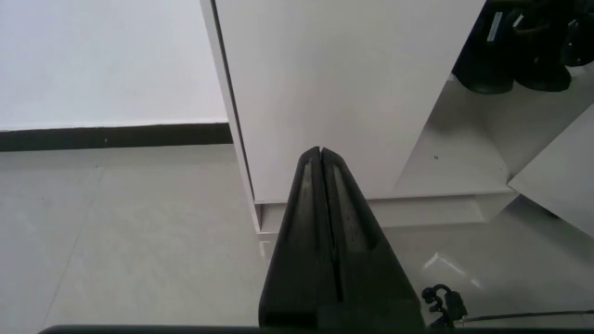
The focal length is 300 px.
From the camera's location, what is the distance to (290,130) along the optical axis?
326mm

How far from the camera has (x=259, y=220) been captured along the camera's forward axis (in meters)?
0.50

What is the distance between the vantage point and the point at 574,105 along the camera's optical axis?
347 millimetres

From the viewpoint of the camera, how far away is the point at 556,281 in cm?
49.4

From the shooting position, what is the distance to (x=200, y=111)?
1.892 feet

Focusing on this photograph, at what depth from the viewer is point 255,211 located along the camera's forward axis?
1.509 ft

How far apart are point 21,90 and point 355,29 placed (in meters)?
0.59

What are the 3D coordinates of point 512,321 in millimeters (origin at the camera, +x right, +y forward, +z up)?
(344, 466, -238)

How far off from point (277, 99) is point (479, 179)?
35.0 cm

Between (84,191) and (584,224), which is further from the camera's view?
(84,191)

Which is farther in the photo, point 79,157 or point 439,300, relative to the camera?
point 79,157

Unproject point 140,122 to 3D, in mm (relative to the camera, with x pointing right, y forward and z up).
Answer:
(-297, 586, 91)

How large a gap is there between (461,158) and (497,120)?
0.284 feet

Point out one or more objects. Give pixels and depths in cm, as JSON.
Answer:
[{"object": "grey tiled floor", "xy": [121, 231], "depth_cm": 53.1}]

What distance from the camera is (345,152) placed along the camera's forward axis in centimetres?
36.3

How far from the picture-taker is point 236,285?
48.2 cm

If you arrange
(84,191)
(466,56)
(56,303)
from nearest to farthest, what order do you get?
1. (466,56)
2. (56,303)
3. (84,191)

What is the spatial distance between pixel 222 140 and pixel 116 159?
0.22 metres
